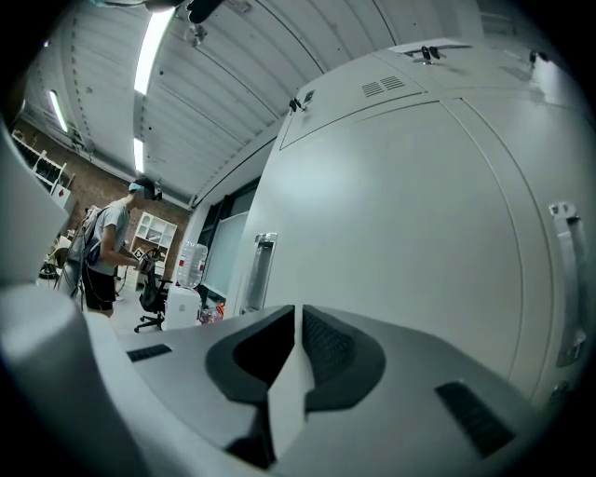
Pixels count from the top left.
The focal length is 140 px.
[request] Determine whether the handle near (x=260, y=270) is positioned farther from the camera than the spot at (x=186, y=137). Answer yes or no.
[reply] No.
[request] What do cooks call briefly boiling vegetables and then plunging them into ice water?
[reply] Blanching
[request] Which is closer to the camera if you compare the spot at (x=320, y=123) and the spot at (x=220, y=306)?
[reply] The spot at (x=320, y=123).
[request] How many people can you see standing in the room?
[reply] Just one person
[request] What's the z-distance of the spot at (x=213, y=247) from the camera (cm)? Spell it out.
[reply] Two hundred forty-two centimetres.
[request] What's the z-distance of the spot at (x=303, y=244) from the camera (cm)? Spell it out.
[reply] Thirteen centimetres.
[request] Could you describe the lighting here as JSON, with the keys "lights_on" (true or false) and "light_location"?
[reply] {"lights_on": true, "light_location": "ceiling"}
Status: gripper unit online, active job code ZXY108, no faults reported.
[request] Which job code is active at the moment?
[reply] The active job code is ZXY108.
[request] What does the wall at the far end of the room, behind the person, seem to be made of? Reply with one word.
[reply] Brick
